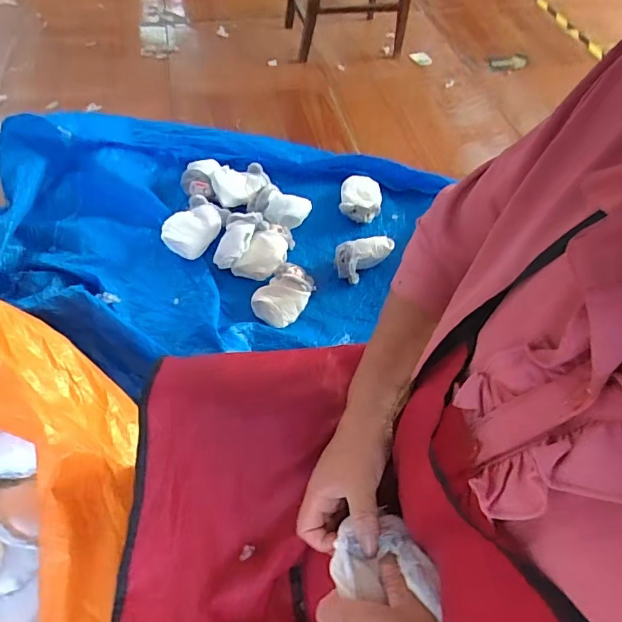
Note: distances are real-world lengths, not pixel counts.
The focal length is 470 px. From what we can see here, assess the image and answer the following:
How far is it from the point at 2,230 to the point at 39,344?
55.1cm

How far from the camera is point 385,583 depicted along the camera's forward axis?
0.38 m

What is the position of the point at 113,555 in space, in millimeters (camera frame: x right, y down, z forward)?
(-252, 311, 597)

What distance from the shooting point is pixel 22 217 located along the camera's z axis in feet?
3.94

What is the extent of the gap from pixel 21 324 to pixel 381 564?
70.6 centimetres

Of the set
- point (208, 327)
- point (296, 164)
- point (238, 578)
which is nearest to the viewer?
point (238, 578)

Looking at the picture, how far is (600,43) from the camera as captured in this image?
2.08m

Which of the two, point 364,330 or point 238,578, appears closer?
point 238,578

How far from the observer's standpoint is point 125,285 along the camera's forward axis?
115.9 centimetres

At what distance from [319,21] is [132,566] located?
185.4 centimetres

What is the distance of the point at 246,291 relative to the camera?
3.885ft

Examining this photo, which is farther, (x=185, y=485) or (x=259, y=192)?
(x=259, y=192)

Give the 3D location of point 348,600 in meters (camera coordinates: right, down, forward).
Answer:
(0.029, 0.226, 0.366)

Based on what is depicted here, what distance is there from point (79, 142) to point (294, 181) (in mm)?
625

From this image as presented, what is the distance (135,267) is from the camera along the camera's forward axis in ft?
3.94

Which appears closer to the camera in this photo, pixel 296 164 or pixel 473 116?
pixel 296 164

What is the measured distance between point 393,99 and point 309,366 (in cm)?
144.3

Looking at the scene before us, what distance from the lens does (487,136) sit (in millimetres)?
1736

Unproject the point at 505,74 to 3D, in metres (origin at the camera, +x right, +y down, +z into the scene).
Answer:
(0.769, -0.935, 1.855)

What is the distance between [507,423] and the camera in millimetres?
238

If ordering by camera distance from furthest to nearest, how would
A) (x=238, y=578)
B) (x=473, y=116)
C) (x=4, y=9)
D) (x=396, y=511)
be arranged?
(x=4, y=9), (x=473, y=116), (x=238, y=578), (x=396, y=511)

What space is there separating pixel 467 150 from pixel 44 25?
1685mm

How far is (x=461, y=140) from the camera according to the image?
1707mm
